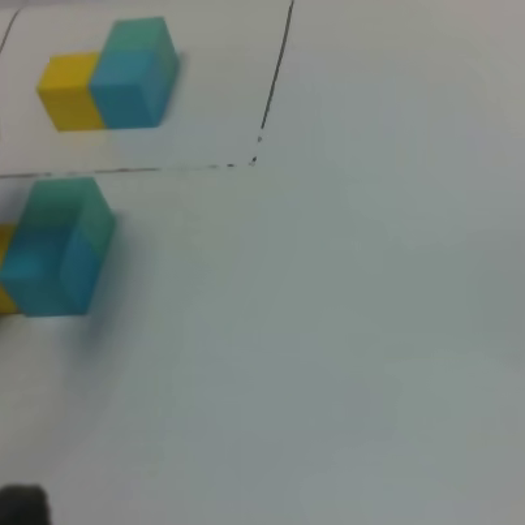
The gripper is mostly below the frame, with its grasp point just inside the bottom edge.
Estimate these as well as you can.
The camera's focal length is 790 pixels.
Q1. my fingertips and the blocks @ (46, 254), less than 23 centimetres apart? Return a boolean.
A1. false

